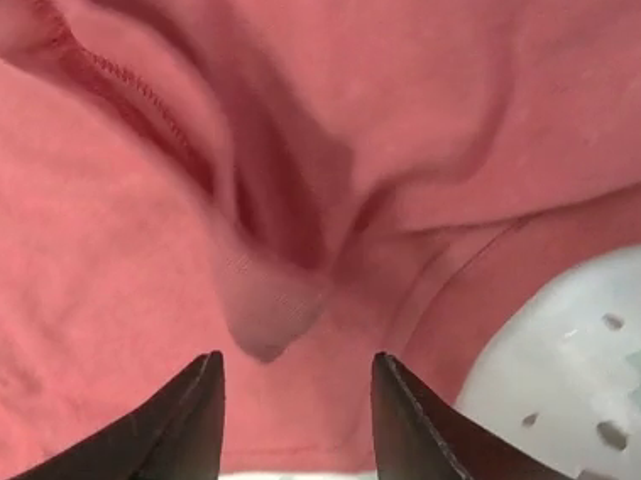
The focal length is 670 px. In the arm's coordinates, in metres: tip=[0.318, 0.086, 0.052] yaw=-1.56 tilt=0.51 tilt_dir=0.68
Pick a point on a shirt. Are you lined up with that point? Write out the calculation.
Shirt: pixel (0, 180)
Spot straight below the gripper: (344, 290)
Gap right in the image ≈ -0.117 m
Gap up in the image ≈ 0.017 m
Image right, in the arm's axes = (cos(yaw), sin(yaw)) = (cos(-1.56), sin(-1.56)) = (0.011, -1.000)
Image up, in the arm's axes = (-sin(yaw), cos(yaw)) = (1.000, 0.011)
Move = gap right * image right + gap up * image up = -0.117 * (0.011, -1.000) + 0.017 * (1.000, 0.011) = (0.016, 0.117) m
New position = tip + move = (0.318, 0.086) + (0.016, 0.117) = (0.334, 0.203) m
Distance to move = sqrt(0.016^2 + 0.117^2) = 0.118 m
Lined up (within 0.02 m)? 0.118 >= 0.02, so no
